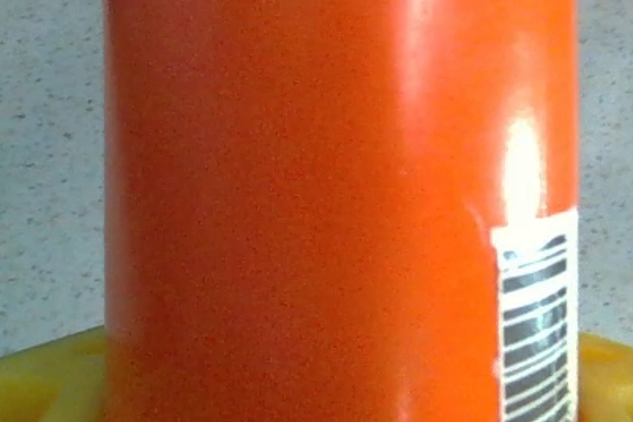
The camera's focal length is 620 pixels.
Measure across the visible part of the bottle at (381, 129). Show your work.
Physical size ≈ 4.5 cm
Edge pixels: (106, 129), (576, 129)
Size in the image = 576 − 106 = 470 px
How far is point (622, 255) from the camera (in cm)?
29.3
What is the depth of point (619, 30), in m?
0.401
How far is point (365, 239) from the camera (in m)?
0.049
